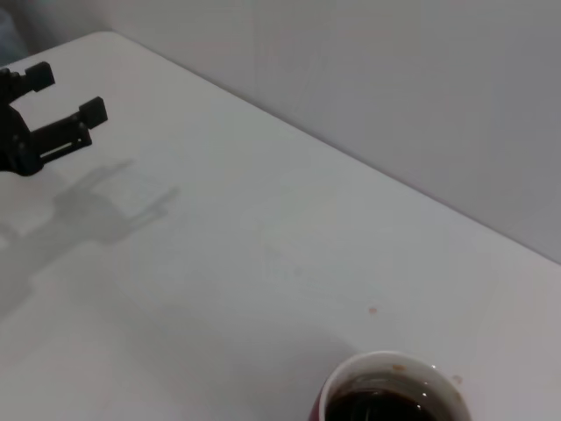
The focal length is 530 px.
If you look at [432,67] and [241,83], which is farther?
[241,83]

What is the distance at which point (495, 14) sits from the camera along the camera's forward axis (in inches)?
14.19

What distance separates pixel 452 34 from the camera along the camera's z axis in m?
0.390

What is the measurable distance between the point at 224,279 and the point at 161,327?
0.063 metres

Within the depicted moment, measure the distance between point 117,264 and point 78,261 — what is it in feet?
0.103

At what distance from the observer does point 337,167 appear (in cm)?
53.8

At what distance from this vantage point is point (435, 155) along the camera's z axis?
468 millimetres

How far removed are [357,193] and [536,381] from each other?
0.220 meters

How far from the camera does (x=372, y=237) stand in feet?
1.546

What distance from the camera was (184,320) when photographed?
40.3 centimetres

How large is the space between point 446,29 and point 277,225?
211 mm

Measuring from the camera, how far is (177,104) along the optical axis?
0.611m

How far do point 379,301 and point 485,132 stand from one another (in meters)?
0.157

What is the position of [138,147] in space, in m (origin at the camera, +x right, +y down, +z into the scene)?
(-0.154, -0.066, 0.552)

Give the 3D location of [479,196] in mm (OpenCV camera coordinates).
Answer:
(167, -14, 463)

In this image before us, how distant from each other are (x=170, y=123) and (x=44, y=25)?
0.402 m

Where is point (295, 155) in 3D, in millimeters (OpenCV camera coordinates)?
(10, -58, 551)

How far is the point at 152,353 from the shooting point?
1.255 feet

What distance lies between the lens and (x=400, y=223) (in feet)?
1.592

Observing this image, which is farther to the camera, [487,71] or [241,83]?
[241,83]
